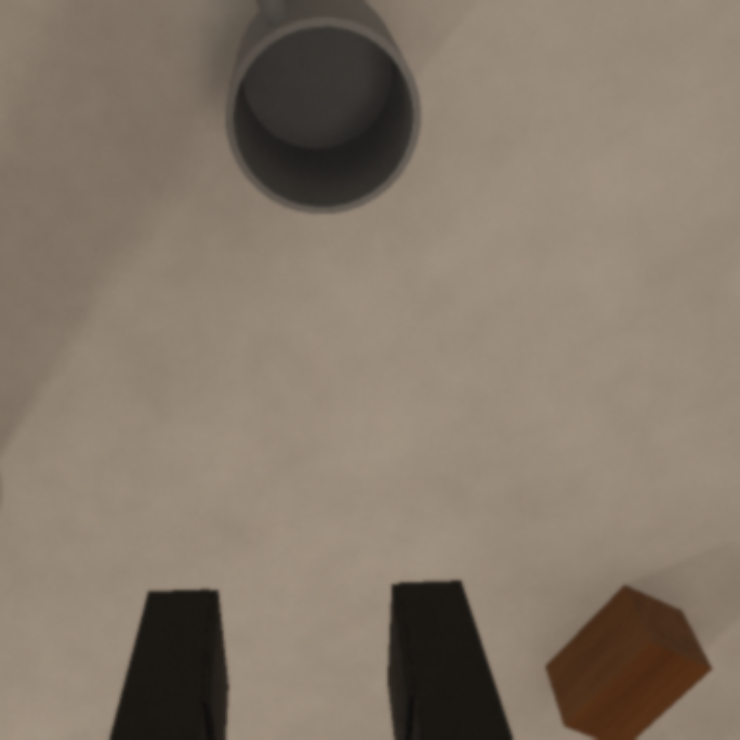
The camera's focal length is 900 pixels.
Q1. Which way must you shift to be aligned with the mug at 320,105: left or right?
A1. Right

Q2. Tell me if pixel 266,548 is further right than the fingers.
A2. No

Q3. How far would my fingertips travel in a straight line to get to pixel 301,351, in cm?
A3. Approx. 36.0cm

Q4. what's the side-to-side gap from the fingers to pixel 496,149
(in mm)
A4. 98mm right

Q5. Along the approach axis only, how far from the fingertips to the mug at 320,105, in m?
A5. Approx. 0.327m

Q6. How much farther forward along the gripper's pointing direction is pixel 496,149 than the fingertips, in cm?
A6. Approx. 32.9cm

